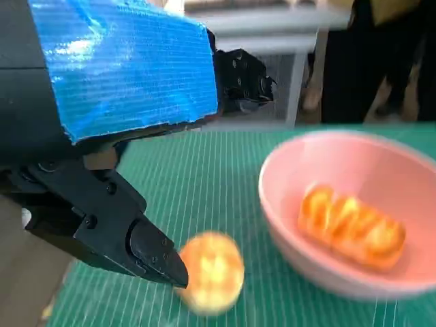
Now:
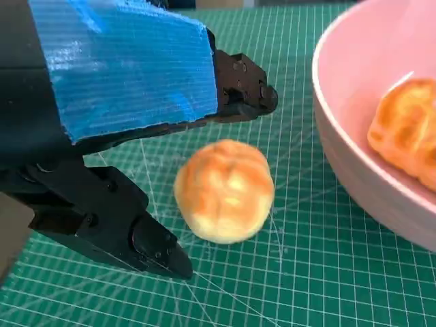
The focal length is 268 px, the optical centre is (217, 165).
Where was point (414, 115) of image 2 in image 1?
[321, 207]
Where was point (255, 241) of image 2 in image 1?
[235, 313]
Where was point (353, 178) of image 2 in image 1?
[292, 252]
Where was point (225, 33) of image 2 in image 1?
[188, 152]
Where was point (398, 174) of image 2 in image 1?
[322, 247]
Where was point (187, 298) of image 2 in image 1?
out of view
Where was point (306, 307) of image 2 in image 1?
out of view
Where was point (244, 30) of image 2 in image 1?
[202, 150]
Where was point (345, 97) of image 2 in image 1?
[279, 200]
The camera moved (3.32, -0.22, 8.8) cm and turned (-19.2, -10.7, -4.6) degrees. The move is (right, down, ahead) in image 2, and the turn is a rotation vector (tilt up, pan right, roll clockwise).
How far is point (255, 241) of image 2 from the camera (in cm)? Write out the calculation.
Match in image 1: (235, 313)
Lens distortion: small
Without the rotation = (235, 313) rotated by (19.2, 10.7, 4.6) degrees = (274, 216)
Shift in y = 216 - 241 = -25 px
Pixels from centre = 216 - 165 = 51 px
Depth = (focal length · move down - pixels from centre · move ahead) / shift = (268 · (-0.22) - 51 · 8.8) / (-25) = (-58.96 - 448.8) / (-25) = -507.76 / (-25) = 20.3 cm
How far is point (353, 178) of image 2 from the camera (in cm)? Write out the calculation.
Match in image 1: (292, 252)
Lens distortion: small
Without the rotation = (292, 252) rotated by (19.2, 10.7, 4.6) degrees = (340, 170)
Shift in x = 340 - 353 = -13 px
Pixels from centre = 340 - 217 = 123 px
Depth = (focal length · move right - pixels from centre · move ahead) / shift = (268 · 3.32 - 123 · 8.8) / (-13) = (889.76 - 1082.4) / (-13) = -192.64 / (-13) = 14.8 cm
